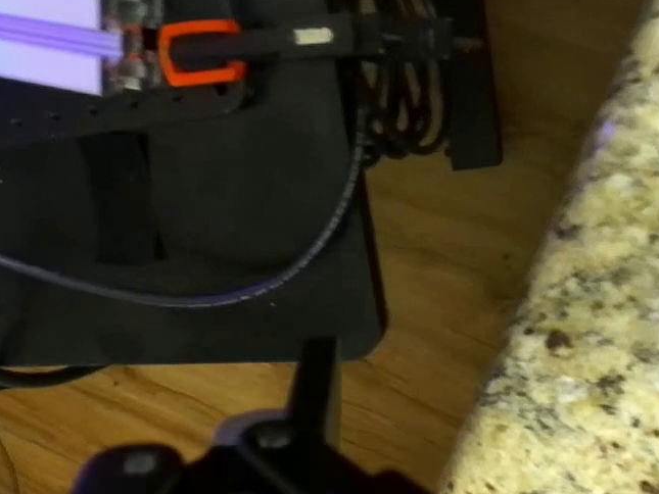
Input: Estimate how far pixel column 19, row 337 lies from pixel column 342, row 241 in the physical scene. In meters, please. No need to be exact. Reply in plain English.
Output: Straight line: 0.24 m.
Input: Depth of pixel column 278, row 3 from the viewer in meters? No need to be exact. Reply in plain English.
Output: It's roughly 0.35 m from the lens.
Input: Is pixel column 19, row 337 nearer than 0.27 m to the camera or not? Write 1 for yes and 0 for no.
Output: 0
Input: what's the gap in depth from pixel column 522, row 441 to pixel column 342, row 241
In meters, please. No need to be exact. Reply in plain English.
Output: The gap is 0.14 m.
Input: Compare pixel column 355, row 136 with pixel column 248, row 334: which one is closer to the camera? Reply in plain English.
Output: The closer one is pixel column 355, row 136.
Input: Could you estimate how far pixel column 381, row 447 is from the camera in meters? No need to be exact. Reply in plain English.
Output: Around 1.26 m.
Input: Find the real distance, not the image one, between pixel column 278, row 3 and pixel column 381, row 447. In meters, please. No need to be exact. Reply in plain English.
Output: My estimate is 1.02 m.
